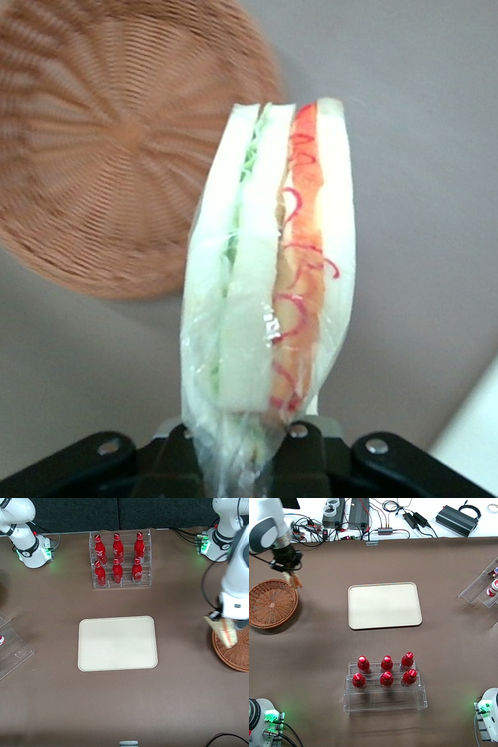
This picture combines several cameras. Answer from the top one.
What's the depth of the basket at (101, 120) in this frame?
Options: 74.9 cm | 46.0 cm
46.0 cm
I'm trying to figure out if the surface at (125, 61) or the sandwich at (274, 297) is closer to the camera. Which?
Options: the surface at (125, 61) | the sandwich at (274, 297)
the sandwich at (274, 297)
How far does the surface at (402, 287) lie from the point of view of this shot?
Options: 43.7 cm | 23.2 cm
43.7 cm
